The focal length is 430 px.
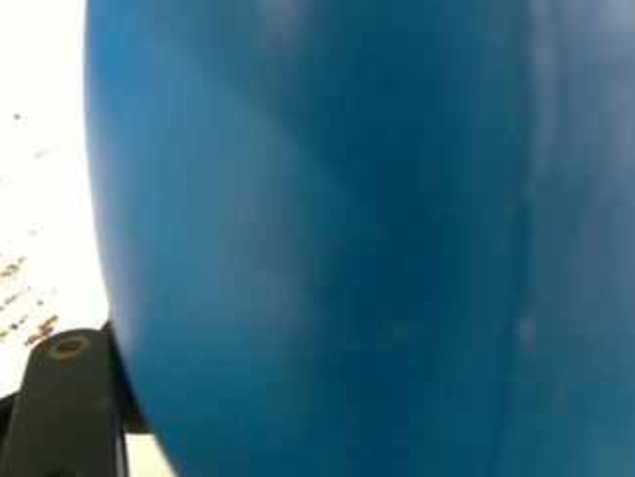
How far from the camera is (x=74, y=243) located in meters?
0.190

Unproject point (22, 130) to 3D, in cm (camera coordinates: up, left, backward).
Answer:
(5.7, 15.6, -21.6)

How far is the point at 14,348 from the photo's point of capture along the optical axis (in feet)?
0.551

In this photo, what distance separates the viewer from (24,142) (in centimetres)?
21.3

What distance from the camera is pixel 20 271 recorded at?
0.183 meters

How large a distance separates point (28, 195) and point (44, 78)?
0.079 meters

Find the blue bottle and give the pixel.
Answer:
(395, 229)

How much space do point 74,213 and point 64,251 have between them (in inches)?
0.77

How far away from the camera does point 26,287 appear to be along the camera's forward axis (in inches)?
7.07

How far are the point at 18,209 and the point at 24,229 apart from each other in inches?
0.48

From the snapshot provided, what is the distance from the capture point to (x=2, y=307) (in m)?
0.175

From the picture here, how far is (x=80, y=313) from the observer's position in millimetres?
176

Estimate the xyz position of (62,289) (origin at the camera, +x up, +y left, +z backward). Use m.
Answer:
(-0.022, 0.112, -0.180)

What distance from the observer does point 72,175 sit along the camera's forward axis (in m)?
0.206
